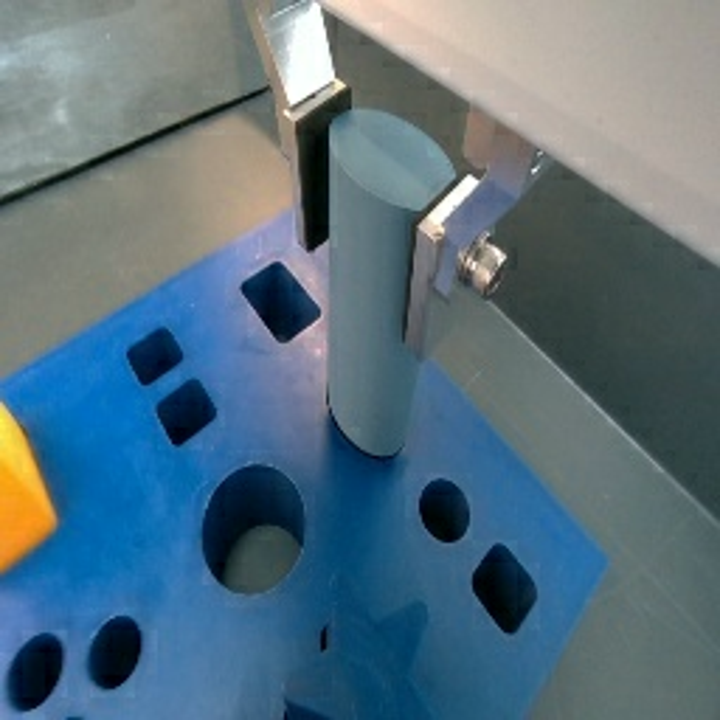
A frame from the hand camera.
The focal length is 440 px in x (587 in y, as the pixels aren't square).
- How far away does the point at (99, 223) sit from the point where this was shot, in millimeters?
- 338 millimeters.
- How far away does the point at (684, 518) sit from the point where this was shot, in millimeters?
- 255 millimeters.
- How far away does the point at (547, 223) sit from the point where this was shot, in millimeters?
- 285 millimeters.
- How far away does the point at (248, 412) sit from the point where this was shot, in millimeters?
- 210 millimeters.
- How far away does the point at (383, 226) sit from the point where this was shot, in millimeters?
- 124 millimeters.
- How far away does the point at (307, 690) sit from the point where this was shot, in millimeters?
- 113 millimeters.
